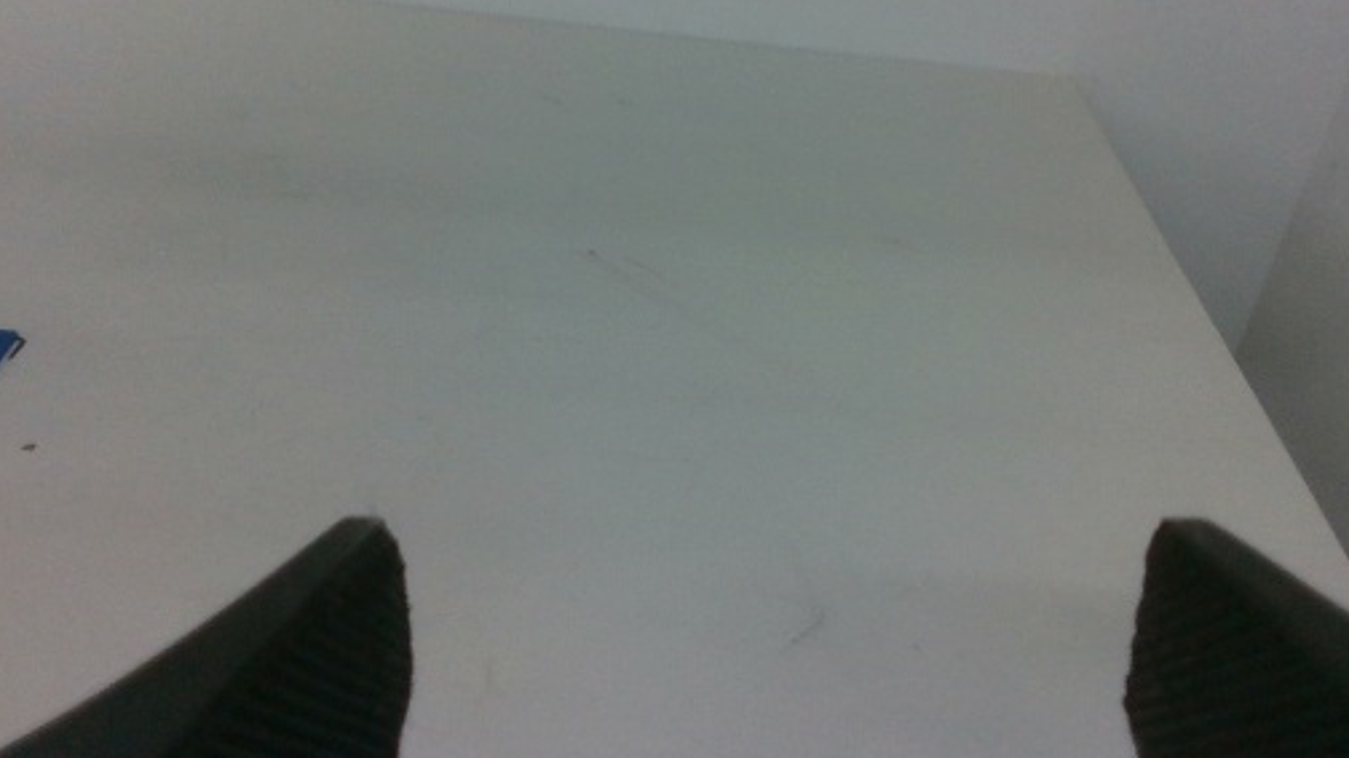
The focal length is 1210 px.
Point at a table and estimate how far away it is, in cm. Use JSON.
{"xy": [665, 333], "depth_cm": 40.2}
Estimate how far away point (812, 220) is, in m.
0.48
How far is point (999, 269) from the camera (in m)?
0.46
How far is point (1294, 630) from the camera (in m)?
0.09
